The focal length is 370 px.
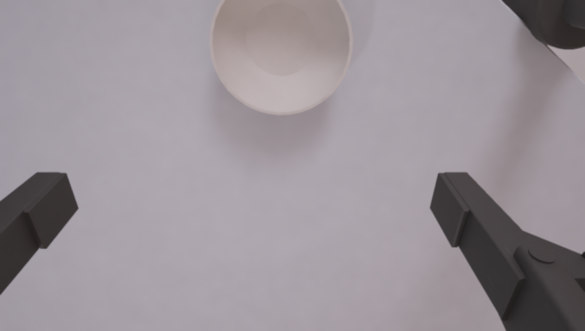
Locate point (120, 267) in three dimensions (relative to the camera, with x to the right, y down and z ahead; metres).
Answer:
(-0.237, 0.141, 0.513)

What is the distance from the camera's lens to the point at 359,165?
1.467ft

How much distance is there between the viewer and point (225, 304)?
21.81 inches

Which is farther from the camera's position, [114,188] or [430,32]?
[114,188]

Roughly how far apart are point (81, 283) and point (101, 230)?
10.5 cm

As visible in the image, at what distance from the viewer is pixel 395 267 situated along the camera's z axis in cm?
52.8

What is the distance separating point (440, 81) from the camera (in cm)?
40.0

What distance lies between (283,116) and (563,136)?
0.329 meters

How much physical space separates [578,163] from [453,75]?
20.8cm

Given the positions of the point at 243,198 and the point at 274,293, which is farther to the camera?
the point at 274,293

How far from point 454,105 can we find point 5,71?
1.558 feet

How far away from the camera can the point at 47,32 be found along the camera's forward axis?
1.196ft

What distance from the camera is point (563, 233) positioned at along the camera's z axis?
508 millimetres

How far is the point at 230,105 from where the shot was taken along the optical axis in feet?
1.332

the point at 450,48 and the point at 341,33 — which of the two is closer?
the point at 341,33

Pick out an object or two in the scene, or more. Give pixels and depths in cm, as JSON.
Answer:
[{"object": "bowl", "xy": [281, 52], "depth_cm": 37.6}]

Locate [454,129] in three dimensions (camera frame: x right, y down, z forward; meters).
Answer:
(0.186, -0.041, 0.428)

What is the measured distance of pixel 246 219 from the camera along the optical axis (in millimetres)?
480
